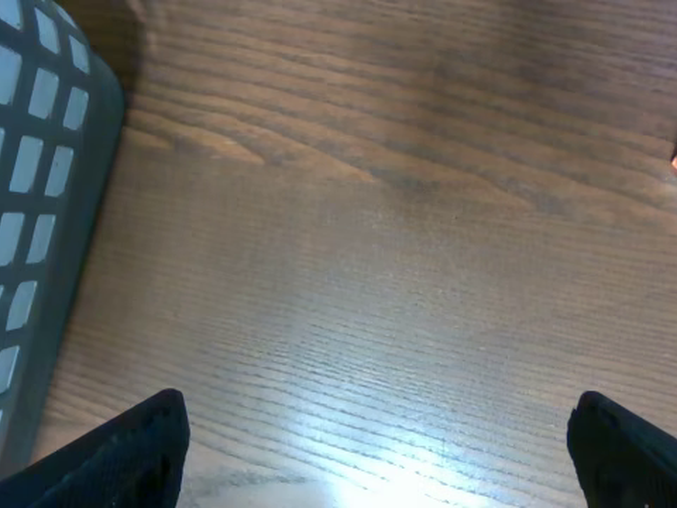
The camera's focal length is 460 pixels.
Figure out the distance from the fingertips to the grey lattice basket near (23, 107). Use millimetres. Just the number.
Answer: 215
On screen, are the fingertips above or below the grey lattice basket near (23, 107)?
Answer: below
